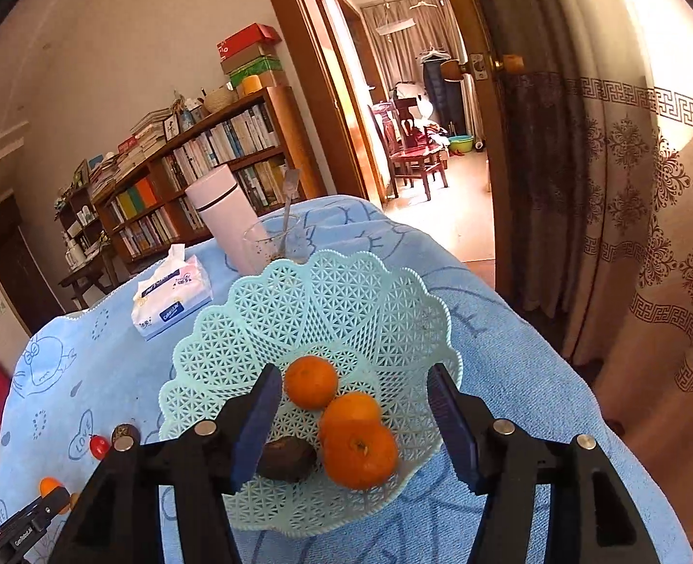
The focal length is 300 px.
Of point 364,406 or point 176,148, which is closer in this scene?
point 364,406

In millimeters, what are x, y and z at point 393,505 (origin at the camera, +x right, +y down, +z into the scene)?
(27, 130, 136)

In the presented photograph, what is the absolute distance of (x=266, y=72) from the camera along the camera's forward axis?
981 millimetres

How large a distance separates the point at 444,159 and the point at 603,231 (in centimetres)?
267.8

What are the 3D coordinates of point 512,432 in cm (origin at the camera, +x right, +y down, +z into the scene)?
(4.7, 4.2, 6.6)

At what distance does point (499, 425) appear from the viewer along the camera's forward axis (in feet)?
0.229

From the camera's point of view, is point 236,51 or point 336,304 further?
point 236,51

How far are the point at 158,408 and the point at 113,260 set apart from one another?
214.8 centimetres

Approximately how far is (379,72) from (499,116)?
13.547 ft

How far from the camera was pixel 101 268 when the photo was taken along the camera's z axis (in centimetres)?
161.6

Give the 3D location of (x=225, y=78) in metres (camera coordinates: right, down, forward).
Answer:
(-0.555, -0.940, 1.046)

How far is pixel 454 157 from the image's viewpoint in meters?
3.492

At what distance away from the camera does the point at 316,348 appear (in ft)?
0.848

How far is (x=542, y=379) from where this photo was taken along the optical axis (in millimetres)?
146

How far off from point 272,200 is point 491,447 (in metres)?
1.379

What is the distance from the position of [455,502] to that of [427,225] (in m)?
2.181

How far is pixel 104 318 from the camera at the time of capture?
0.443 meters

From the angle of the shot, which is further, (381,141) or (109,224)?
(381,141)

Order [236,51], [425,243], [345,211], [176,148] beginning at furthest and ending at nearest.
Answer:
1. [176,148]
2. [236,51]
3. [345,211]
4. [425,243]

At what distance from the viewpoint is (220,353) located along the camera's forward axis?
24.4cm

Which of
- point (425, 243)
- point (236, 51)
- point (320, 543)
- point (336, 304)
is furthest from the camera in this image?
point (236, 51)

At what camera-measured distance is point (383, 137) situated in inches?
98.82

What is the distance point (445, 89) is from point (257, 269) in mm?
4410
